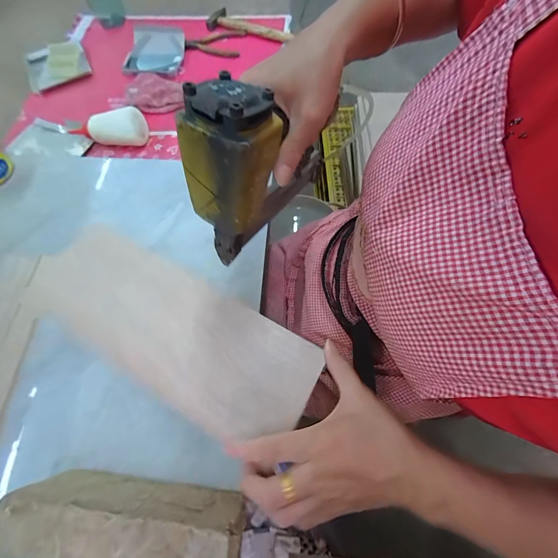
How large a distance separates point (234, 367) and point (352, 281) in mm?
167

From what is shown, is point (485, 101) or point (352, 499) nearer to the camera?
point (485, 101)

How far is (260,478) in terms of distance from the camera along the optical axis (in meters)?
0.237

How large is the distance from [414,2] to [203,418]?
42.8cm

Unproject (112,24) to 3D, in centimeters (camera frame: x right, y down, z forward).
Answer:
(-43.2, -66.0, 74.7)

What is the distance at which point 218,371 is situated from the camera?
295 mm

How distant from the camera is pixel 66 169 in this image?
21.34 inches

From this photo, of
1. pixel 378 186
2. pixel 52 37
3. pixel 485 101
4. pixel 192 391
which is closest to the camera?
pixel 485 101

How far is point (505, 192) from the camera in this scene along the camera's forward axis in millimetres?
168

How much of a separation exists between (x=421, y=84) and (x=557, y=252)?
174 mm

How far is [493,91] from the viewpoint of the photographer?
0.546ft

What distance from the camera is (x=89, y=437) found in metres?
0.351

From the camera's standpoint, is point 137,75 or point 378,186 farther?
point 137,75

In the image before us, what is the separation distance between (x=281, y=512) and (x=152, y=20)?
3.389ft

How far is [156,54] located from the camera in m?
0.685

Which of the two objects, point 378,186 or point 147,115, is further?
point 147,115

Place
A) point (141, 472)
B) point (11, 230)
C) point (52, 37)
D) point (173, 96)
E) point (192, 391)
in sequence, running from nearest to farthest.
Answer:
1. point (192, 391)
2. point (141, 472)
3. point (11, 230)
4. point (173, 96)
5. point (52, 37)

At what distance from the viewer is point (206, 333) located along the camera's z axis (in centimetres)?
31.2

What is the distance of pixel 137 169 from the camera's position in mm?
525

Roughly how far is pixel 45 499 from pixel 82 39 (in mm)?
918

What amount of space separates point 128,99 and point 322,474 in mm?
742

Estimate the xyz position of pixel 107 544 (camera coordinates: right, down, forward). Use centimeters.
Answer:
(-13.8, 21.4, 23.3)

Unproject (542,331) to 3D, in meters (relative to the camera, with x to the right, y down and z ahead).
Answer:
(0.136, 0.027, 0.148)
